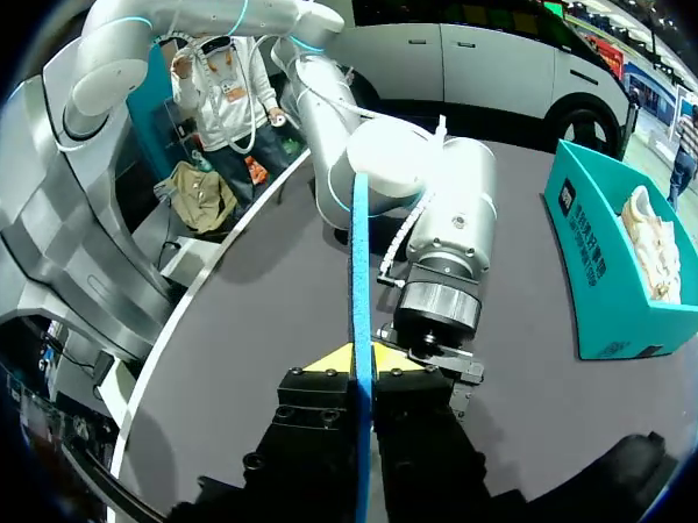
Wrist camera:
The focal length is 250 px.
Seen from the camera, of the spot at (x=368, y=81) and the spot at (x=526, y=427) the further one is the spot at (x=368, y=81).
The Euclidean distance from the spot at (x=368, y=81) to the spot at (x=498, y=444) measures 262 cm.
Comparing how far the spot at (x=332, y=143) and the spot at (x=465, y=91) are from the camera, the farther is the spot at (x=465, y=91).
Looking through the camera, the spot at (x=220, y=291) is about 39 cm away.
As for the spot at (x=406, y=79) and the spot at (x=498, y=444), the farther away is the spot at (x=406, y=79).
